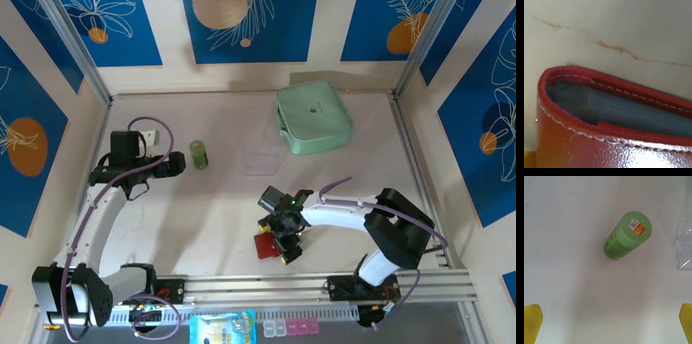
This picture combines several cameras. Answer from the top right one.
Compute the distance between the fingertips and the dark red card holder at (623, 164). 0.037 m.
